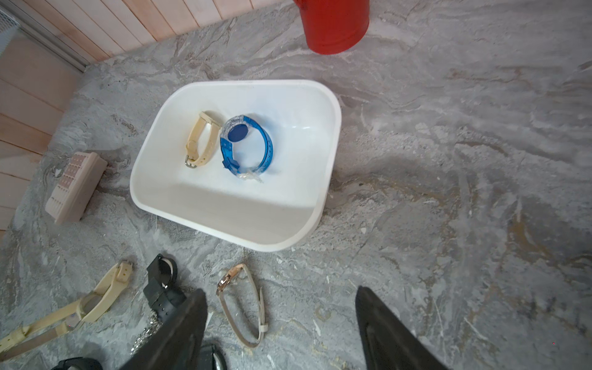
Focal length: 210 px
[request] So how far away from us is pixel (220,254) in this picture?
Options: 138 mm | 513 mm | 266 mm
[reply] 266 mm
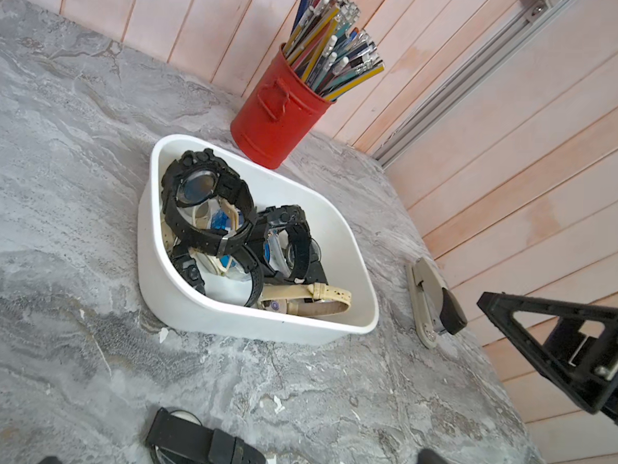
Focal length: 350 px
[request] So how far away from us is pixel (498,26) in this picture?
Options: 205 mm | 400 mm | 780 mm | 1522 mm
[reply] 780 mm
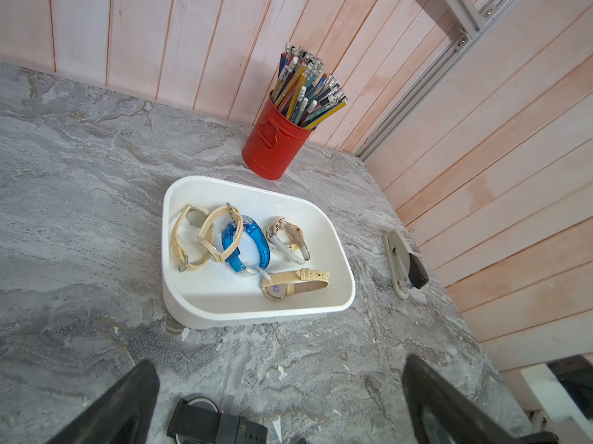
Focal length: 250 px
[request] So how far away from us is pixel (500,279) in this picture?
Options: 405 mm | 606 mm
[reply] 606 mm
